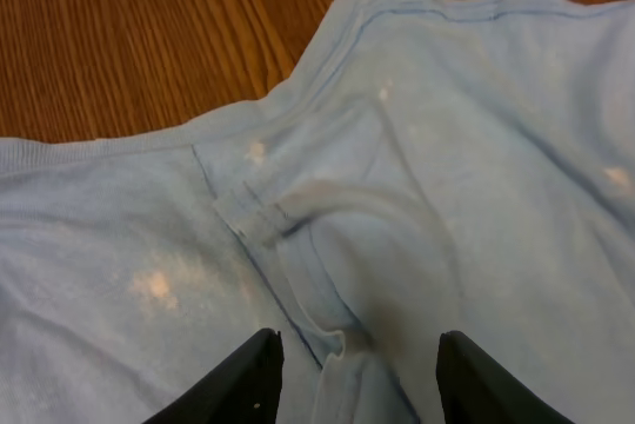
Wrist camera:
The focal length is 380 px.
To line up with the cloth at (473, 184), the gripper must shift right.
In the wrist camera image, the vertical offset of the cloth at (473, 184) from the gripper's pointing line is 1 cm up.
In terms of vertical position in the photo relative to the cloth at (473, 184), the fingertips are further down.
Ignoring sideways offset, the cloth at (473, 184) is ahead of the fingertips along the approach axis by 9 cm.
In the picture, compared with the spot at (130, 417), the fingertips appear higher.
